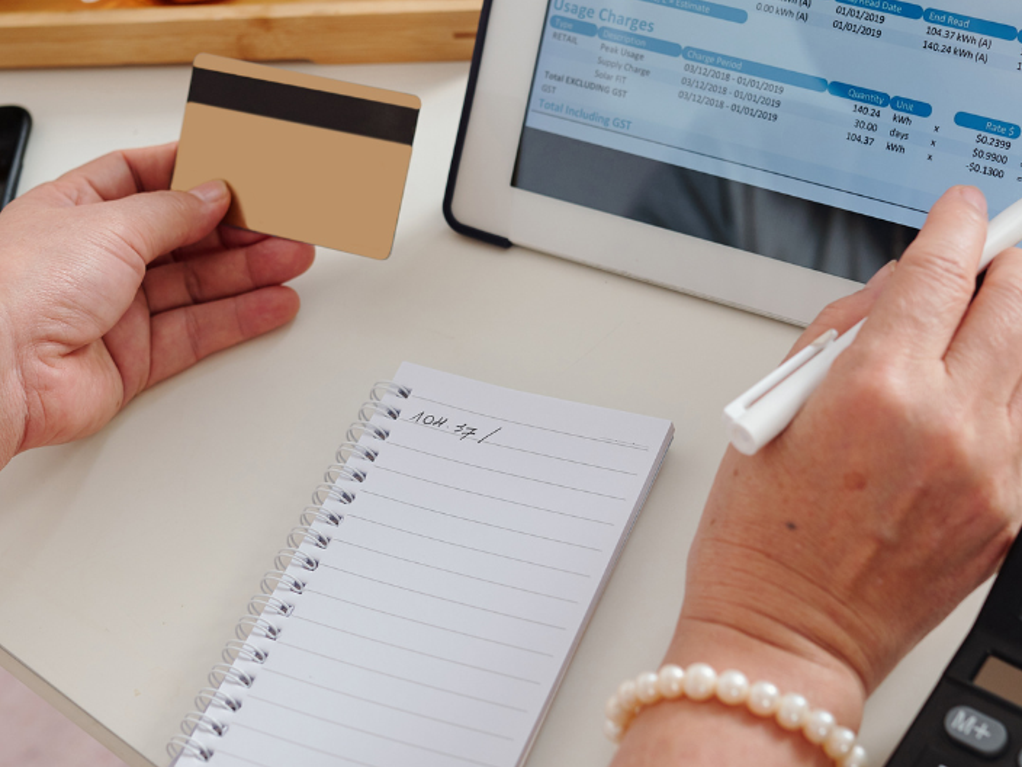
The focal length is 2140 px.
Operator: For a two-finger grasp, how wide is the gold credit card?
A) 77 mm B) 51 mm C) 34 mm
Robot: A) 77 mm
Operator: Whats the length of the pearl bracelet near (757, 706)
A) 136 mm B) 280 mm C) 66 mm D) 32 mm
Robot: C) 66 mm
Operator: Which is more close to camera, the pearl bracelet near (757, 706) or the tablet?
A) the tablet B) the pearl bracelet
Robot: B) the pearl bracelet
